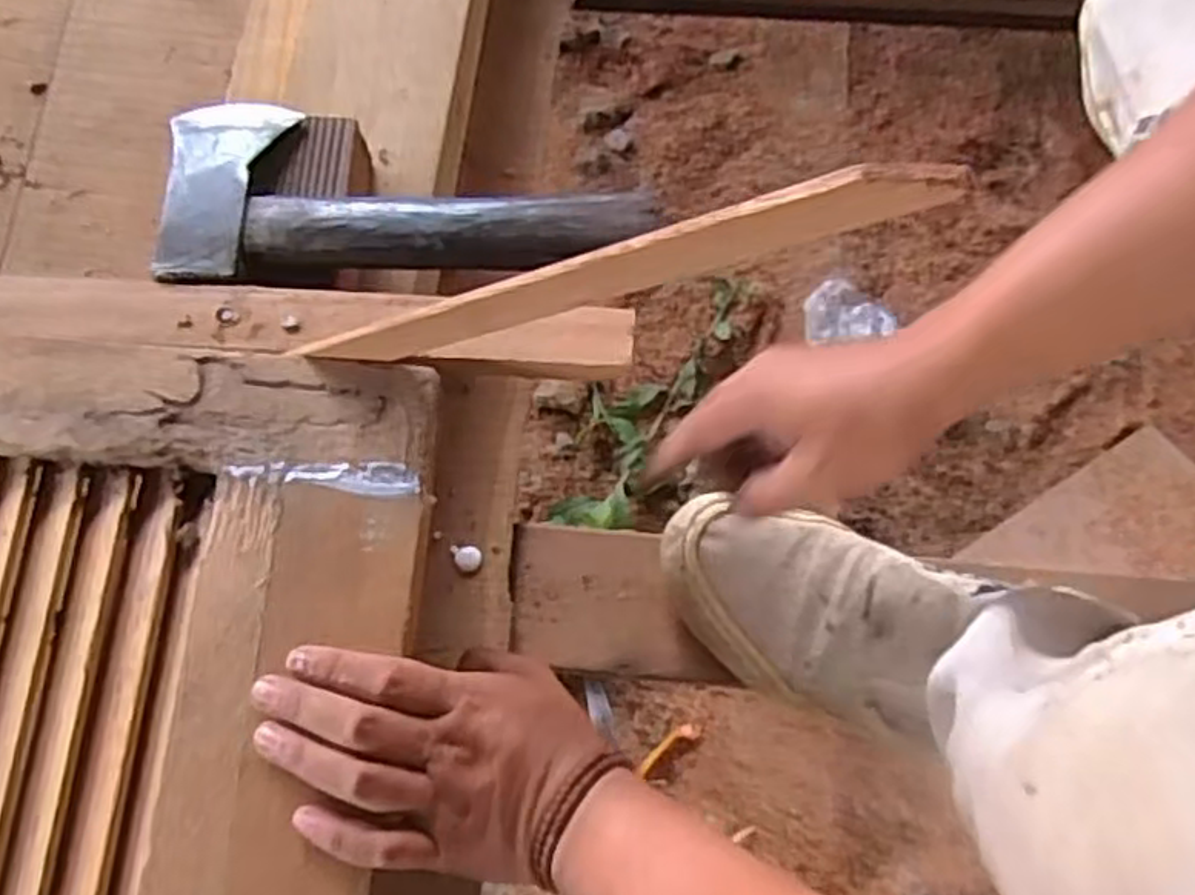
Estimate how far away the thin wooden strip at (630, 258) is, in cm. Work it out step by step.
Edge pixels: (326, 361), (959, 168)
Real size ~ 26.4 cm
Apparent size = sqrt((959 - 326)**2 + (361 - 168)**2) = 662 px
Focal length ~ 980 px
Distance from the camera = focal length * real size / apparent size = 980 * 26.4 / 662 = 39.1 cm
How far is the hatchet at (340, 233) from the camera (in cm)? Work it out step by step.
Edge pixels: (161, 201), (655, 201)
Real size ~ 26.9 cm
Apparent size = 655 - 161 = 494 px
Distance from the camera = focal length * real size / apparent size = 980 * 26.9 / 494 = 53.4 cm
